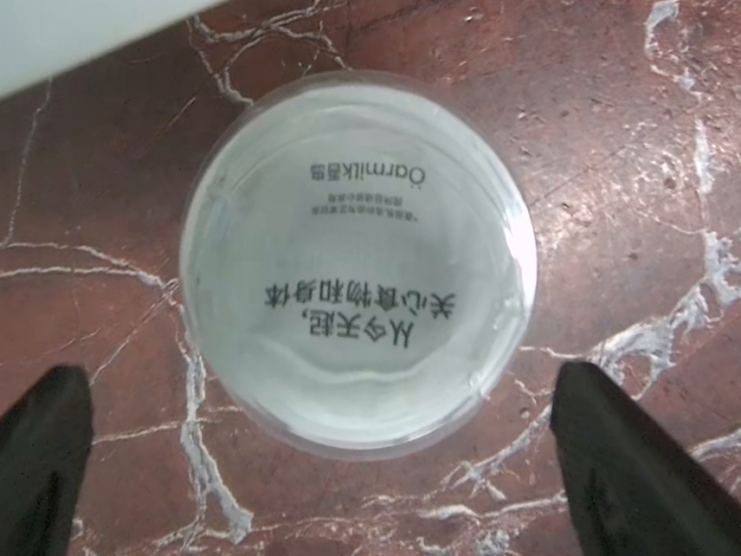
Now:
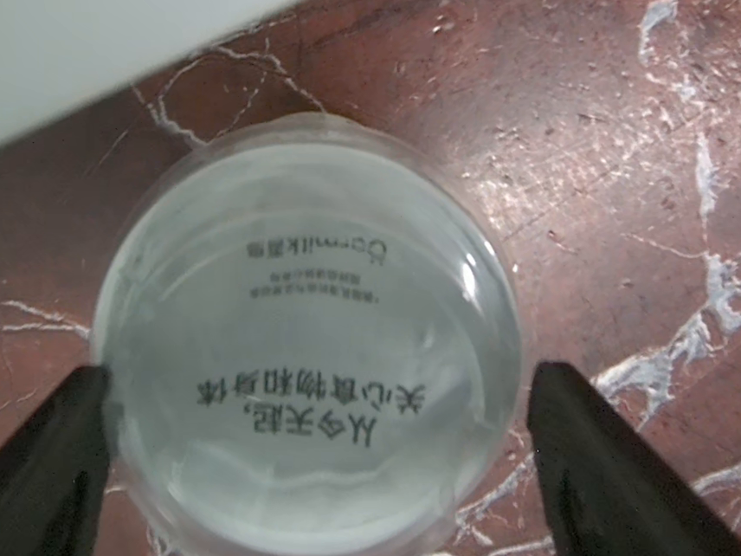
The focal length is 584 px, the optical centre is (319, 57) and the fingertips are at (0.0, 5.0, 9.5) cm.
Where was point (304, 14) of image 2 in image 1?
[353, 1]
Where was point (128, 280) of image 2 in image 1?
[213, 195]
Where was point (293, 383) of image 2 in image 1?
[344, 292]
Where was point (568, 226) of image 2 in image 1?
[580, 199]
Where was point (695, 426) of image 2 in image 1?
[694, 393]
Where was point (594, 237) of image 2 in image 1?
[603, 211]
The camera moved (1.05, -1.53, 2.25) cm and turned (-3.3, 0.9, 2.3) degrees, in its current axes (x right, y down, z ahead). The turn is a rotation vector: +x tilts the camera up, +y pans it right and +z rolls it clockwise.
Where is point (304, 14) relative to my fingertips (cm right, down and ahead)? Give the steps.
Match in image 1: (353, 1)
Lens distortion: small
With the camera's turn undone = (353, 1) rotated by (3.3, -0.9, -2.3) degrees = (341, -34)
Shift in y = -34 - 14 = -48 px
Pixels from centre = -34 - 57 = -91 px
Depth = (focal length · move down - pixels from centre · move ahead) / shift = (584 · (-1.53) - (-91) · 2.25) / (-48) = (-893.52 - (-204.75)) / (-48) = -688.77 / (-48) = 14.3 cm
Right of the camera = (x - centre x) · depth / focal length = (304 - 319) · 14.3 / 584 = -0.4 cm
Down from the camera = (y - centre y) · depth / focal length = (14 - 57) · 14.3 / 584 = -1.1 cm
Offset = (right, down, depth) - fingertips = (-0.4, -1.1, 14.3) - (0.0, 5.0, 9.5) = (-0.4, -6.1, 4.8) cm
If I closed now, would that point be between the fingertips? no
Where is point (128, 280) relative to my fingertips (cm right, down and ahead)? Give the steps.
Match in image 1: (213, 195)
Lens distortion: small
With the camera's turn undone = (213, 195) rotated by (3.3, -0.9, -2.3) degrees = (210, 165)
Shift in y = 165 - 280 = -115 px
Pixels from centre = 165 - 57 = 108 px
Depth = (focal length · move down - pixels from centre · move ahead) / shift = (584 · (-1.53) - 108 · 2.25) / (-115) = (-893.52 - 243) / (-115) = -1136.52 / (-115) = 9.9 cm
Right of the camera ≈ -3.2 cm
Down from the camera ≈ 3.5 cm
Offset = (right, down, depth) - fingertips = (-3.2, 3.5, 9.9) - (0.0, 5.0, 9.5) = (-3.2, -1.5, 0.4) cm
If I closed now, would that point be between the fingertips? maybe
